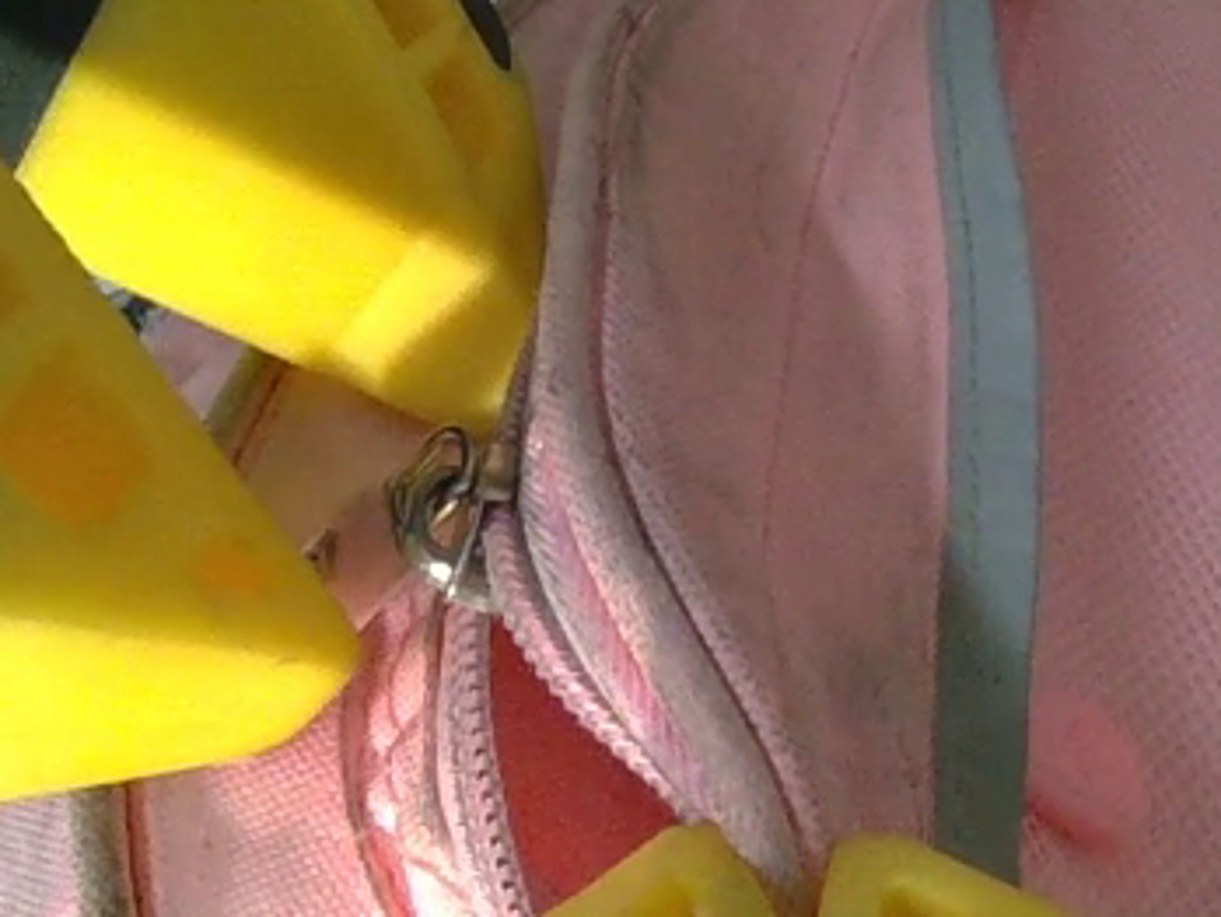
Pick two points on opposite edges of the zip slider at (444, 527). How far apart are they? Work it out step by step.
Real span ≈ 1.3 cm
Opposite edges: (433, 582), (464, 432)
Apparent span = √((464 − 433)² + (582 − 432)²) = 153 px
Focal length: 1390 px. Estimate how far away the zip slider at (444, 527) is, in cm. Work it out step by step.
Distance from the camera = focal length × real span ÷ apparent span = 1390 × 1.3 ÷ 153 = 11.8 cm
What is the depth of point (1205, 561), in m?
0.173
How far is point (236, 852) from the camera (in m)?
0.119
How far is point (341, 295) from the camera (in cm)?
14.1
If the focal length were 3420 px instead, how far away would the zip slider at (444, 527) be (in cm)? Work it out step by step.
Distance from the camera = focal length × real span ÷ apparent span = 3420 × 1.3 ÷ 153 = 29.1 cm
